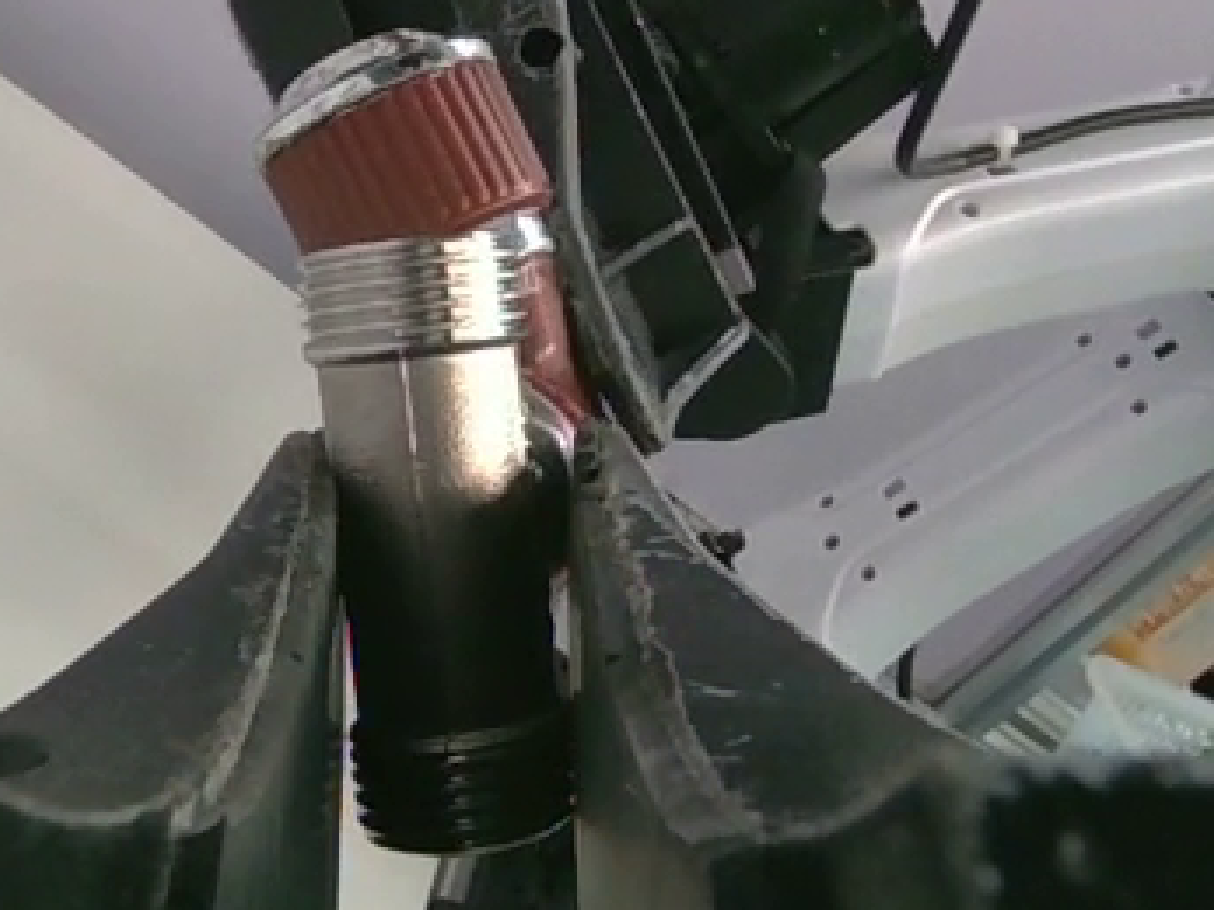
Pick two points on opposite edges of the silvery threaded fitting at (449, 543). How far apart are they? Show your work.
True size ≈ 5.2 cm
Endpoints: (417, 239), (483, 848)
Size in pixels = √((483 − 417)² + (848 − 239)²) = 613 px
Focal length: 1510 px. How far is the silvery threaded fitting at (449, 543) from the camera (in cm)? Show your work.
Depth = focal length × true size ÷ size in pixels = 1510 × 5.2 ÷ 613 = 12.8 cm
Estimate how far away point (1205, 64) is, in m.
0.759
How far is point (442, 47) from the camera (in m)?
0.133
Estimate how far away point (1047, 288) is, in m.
0.437
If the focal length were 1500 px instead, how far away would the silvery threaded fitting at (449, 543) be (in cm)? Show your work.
Depth = focal length × true size ÷ size in pixels = 1500 × 5.2 ÷ 613 = 12.7 cm
